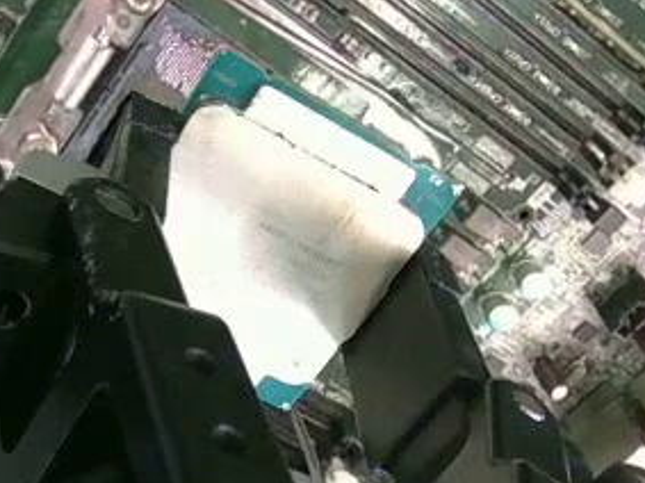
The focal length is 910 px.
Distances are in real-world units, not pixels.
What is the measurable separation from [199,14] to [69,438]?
0.140m

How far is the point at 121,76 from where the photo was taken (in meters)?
0.212

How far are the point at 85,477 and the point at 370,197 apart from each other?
8.0 cm

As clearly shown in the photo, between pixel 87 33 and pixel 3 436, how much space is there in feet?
0.413

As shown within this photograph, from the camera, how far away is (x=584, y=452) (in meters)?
0.268

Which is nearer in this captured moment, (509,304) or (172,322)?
(172,322)

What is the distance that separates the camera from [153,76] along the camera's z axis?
213 mm

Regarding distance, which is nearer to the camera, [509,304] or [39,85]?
[39,85]

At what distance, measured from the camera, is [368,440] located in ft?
0.475

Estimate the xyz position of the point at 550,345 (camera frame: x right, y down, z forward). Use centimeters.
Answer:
(6.5, 3.0, 27.0)

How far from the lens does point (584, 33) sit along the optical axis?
0.737 feet

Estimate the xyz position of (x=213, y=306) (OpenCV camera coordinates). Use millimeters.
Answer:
(-19, 11, 153)

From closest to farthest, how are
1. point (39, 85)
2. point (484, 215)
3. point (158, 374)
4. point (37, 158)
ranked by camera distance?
point (158, 374) → point (37, 158) → point (39, 85) → point (484, 215)

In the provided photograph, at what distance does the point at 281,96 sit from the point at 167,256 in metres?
0.041

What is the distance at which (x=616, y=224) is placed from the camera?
23.0 cm

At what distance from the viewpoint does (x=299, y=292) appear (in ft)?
0.507

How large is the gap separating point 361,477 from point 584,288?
83 millimetres

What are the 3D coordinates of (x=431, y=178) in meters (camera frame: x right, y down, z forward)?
(0.017, -0.010, 0.150)

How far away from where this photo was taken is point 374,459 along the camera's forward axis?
0.460ft

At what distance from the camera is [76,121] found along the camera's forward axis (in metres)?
0.216

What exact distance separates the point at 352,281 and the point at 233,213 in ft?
0.079

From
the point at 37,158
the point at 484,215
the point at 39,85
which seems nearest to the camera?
the point at 37,158
